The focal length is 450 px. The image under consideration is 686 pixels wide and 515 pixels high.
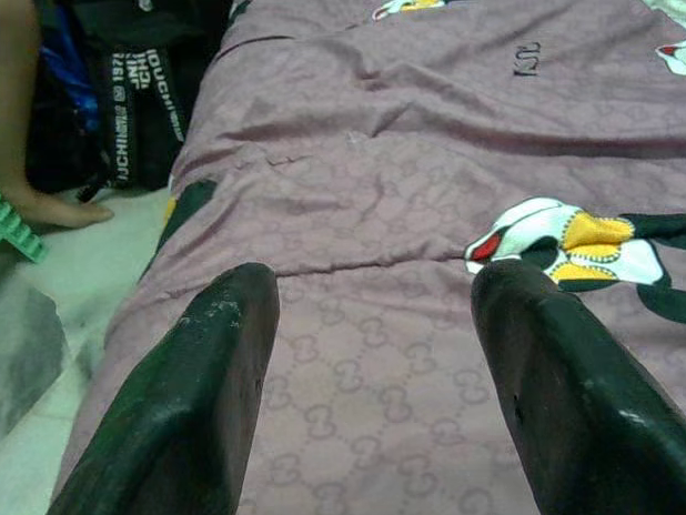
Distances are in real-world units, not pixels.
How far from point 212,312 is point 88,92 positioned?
133.1cm

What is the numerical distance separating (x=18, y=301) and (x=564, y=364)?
42.58 inches

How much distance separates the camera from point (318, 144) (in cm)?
37.3

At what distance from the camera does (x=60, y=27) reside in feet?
3.380

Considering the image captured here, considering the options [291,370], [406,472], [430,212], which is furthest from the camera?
[430,212]

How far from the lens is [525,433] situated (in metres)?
0.077

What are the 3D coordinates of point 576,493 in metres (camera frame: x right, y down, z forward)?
(0.033, 0.033, 0.063)

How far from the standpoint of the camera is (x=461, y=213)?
28.2 centimetres

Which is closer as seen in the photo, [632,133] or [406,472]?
[406,472]

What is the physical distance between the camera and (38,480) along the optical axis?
2.227ft

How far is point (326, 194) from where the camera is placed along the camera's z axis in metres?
0.321

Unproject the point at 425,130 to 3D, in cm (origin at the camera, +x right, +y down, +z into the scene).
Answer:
(6.7, -10.2, 36.1)

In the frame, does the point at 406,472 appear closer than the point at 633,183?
Yes

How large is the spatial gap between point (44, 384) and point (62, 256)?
1.002 feet

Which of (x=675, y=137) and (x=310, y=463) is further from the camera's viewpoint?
(x=675, y=137)

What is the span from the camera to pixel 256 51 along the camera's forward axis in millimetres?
553

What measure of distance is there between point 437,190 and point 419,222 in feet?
0.108

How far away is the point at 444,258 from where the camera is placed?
260 millimetres

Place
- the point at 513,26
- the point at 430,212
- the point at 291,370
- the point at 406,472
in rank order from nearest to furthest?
the point at 406,472 < the point at 291,370 < the point at 430,212 < the point at 513,26

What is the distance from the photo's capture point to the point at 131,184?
105.9 cm

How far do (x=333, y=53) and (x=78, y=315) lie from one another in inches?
27.59

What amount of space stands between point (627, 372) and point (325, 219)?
10.05 inches

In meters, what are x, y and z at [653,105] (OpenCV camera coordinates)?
(0.248, -0.121, 0.355)
